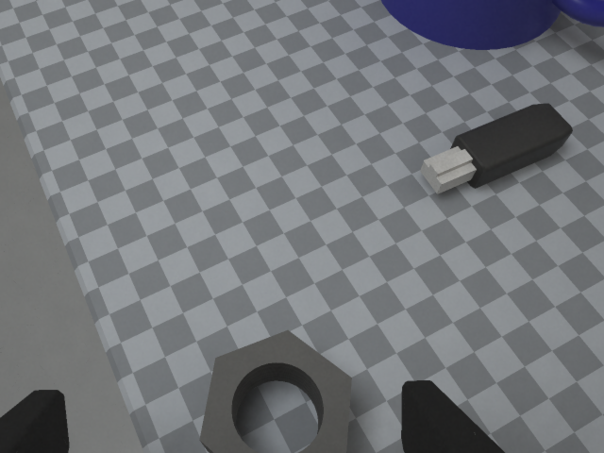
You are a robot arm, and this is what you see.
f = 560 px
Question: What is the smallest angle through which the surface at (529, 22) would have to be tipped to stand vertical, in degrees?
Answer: 0°

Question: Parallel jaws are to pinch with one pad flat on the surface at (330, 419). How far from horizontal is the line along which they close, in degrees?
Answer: 90°

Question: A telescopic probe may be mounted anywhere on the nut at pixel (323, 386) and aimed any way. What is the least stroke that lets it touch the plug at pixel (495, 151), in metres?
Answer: 0.079 m

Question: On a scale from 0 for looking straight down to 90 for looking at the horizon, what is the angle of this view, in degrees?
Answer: 30°

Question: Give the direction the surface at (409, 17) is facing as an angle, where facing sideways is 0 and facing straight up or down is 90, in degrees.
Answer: 0°

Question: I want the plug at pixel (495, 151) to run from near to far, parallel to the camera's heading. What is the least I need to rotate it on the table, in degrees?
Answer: 58°

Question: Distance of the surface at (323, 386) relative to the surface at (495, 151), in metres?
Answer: 0.108 m

